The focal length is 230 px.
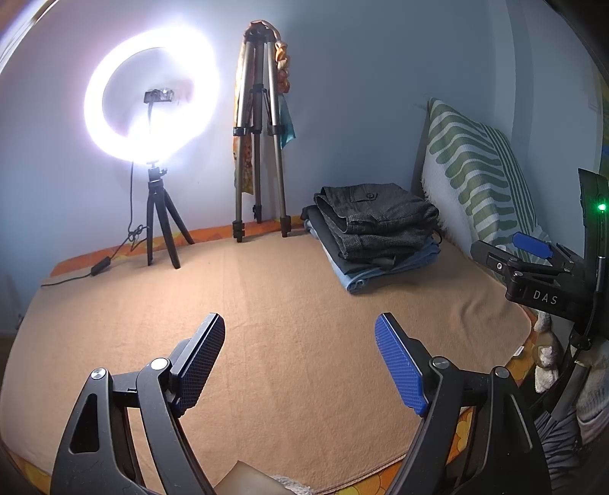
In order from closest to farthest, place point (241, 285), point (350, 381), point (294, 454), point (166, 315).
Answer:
point (294, 454) → point (350, 381) → point (166, 315) → point (241, 285)

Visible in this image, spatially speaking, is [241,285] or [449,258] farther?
[449,258]

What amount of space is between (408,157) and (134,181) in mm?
804

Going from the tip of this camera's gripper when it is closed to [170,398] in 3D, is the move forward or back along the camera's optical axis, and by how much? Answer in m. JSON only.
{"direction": "back", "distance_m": 0.073}

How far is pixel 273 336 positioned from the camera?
0.297 meters

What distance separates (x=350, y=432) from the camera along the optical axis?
18.9 centimetres

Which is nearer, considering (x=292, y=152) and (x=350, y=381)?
(x=350, y=381)

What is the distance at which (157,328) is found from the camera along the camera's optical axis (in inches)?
11.21

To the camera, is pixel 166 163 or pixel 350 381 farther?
pixel 166 163

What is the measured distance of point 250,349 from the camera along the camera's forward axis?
0.277 m

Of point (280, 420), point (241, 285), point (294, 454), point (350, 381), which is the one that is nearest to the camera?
point (294, 454)

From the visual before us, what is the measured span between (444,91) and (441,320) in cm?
76.2

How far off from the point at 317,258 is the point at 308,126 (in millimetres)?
336

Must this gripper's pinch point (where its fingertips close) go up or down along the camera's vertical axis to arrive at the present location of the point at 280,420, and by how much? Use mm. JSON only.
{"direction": "down", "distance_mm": 143}

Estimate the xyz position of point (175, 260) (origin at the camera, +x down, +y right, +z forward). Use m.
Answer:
(0.013, -0.241, 0.413)

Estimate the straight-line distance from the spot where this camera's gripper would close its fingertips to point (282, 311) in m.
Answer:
0.211

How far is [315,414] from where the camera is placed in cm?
21.0

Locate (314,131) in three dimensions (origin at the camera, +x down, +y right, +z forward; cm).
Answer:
(-31.1, 4.0, 53.9)

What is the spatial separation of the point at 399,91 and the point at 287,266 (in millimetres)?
605

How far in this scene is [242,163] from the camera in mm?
455

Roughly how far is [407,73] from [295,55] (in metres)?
0.352

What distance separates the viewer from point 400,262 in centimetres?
38.1

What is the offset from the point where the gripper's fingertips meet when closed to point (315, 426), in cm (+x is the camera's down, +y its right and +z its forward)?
(14.7, 1.8, 6.7)

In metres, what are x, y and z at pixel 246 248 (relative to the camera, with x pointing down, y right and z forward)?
(-0.011, -0.110, 0.485)

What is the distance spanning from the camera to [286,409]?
0.215 m

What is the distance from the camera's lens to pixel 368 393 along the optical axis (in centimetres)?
22.7

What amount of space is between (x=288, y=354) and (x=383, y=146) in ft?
2.030
